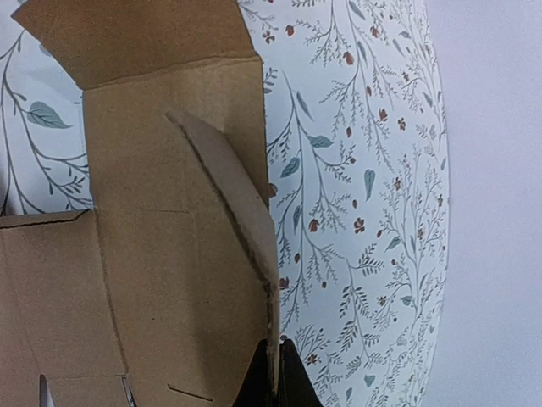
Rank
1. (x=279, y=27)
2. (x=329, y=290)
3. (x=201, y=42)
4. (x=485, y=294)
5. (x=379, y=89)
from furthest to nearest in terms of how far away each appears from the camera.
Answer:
(x=485, y=294) > (x=379, y=89) > (x=329, y=290) > (x=279, y=27) > (x=201, y=42)

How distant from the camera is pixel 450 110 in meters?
0.38

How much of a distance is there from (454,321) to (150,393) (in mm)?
477

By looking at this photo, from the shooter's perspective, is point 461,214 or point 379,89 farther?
point 461,214

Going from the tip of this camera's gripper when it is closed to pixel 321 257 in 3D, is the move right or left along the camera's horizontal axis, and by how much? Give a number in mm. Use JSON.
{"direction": "right", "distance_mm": 43}

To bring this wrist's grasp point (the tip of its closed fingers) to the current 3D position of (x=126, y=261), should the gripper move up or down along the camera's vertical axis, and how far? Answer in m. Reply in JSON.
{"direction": "up", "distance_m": 0.024}

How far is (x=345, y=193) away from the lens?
26.7 centimetres

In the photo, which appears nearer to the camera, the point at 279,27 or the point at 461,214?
the point at 279,27

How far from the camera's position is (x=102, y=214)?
5.09 inches

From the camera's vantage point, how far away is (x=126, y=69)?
10.5cm

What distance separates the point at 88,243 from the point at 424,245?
0.39 m

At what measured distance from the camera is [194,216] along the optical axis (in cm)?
10.9

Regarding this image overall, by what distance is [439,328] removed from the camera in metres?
0.42

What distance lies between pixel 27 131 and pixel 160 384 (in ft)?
0.55

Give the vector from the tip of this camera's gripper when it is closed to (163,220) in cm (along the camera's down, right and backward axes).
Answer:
(-4.5, -4.7, -2.1)

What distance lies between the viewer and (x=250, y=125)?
0.10m

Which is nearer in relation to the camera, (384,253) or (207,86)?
(207,86)

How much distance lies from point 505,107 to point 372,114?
9.18 inches

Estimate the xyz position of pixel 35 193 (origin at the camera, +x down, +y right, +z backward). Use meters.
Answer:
(-0.005, -0.142, -0.133)

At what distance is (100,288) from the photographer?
0.13 metres

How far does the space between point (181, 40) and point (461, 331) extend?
54.1 centimetres

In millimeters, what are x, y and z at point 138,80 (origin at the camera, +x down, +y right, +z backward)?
(-52, -58, -108)

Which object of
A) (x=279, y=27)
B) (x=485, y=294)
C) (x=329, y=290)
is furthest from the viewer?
(x=485, y=294)

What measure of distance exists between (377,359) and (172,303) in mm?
315

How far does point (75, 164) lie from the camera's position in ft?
0.48

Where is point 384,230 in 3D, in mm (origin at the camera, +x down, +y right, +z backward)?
(31, 125, -304)

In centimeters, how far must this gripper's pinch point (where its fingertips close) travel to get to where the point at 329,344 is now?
20.7
